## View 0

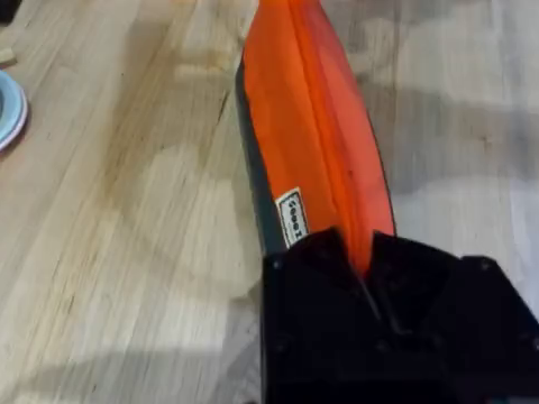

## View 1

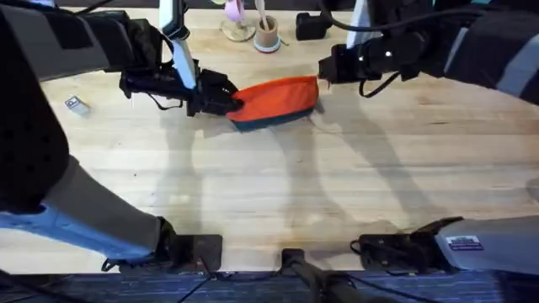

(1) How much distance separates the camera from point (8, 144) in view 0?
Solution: About 11.0 inches
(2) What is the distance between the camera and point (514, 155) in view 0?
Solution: About 13.1 inches
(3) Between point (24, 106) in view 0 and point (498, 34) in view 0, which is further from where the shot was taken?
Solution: Point (498, 34) in view 0
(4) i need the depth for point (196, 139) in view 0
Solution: About 11.8 inches
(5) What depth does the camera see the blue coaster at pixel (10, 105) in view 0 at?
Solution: About 10.9 inches
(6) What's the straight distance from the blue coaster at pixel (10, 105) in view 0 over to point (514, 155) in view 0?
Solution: About 14.9 inches
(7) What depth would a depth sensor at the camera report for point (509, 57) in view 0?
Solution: About 15.0 inches
